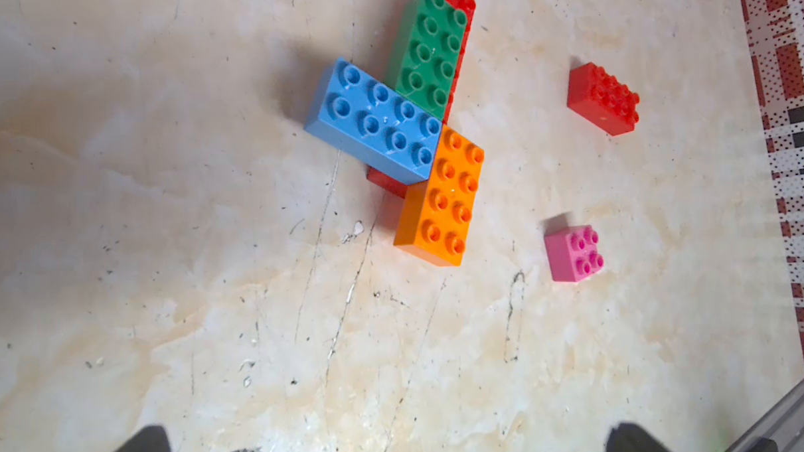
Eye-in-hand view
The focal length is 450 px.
Question: If a bug swapped left and right in a detector, which object would it wrongly call the right one, the small pink studded square brick at pixel 577,261 or the orange brick at pixel 435,216?
Answer: The orange brick.

Question: Is it wrong to say that the orange brick at pixel 435,216 sits right of the small pink studded square brick at pixel 577,261 from the camera's point of view?
Answer: Yes.

Question: Suppose we store range-from-camera for the small pink studded square brick at pixel 577,261 and the blue brick at pixel 364,117. Which gets the minimum of the two ranges, the blue brick at pixel 364,117 or the small pink studded square brick at pixel 577,261?
Answer: The blue brick.

